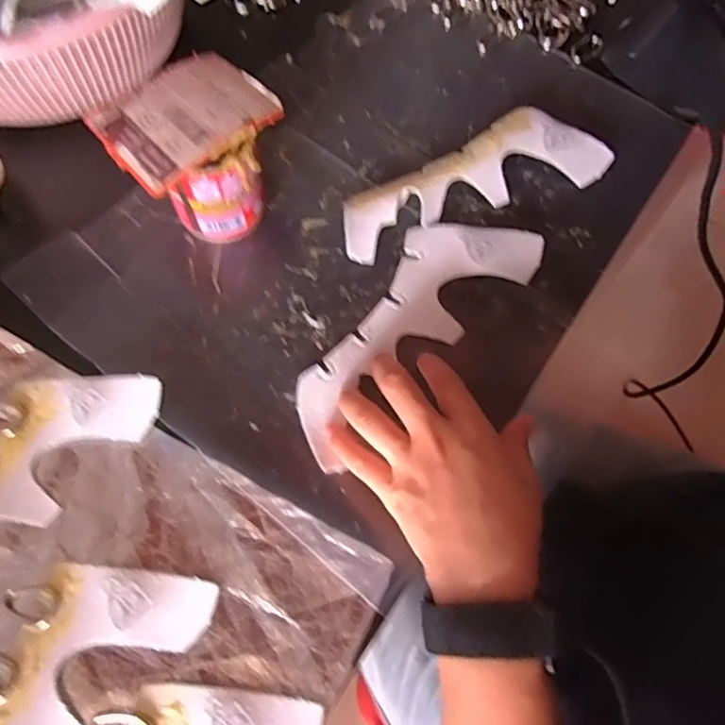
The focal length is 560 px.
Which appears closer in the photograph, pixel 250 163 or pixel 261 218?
pixel 250 163

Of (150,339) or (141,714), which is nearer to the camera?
(141,714)

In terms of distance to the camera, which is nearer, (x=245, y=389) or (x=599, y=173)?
(x=245, y=389)

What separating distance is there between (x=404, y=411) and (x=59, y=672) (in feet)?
0.75

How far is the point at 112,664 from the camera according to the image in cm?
30.1

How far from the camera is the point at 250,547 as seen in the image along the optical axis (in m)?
0.32

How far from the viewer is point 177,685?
0.30 meters

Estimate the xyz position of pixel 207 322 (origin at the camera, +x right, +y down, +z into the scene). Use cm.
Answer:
(-10.4, -2.7, 37.6)

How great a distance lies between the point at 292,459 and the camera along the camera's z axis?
13.40 inches

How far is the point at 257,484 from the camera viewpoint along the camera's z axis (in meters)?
0.33

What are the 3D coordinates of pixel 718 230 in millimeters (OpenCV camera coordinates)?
(842, -311, 1329)

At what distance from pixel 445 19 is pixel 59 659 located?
54.6 cm

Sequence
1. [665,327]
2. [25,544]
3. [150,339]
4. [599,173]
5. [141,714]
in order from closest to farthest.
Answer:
[141,714], [25,544], [150,339], [599,173], [665,327]

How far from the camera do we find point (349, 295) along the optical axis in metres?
0.39

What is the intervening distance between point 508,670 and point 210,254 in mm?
309

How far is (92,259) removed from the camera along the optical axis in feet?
1.26

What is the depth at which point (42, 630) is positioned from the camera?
0.30 metres

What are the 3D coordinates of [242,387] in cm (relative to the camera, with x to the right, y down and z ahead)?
(-7.7, 1.6, 36.0)

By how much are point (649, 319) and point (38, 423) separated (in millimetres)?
1310

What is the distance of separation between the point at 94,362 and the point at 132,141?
137 millimetres

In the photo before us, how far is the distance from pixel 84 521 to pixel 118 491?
0.02 m

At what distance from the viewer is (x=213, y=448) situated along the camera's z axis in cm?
33.6

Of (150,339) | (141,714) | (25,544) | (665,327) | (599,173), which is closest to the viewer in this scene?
(141,714)
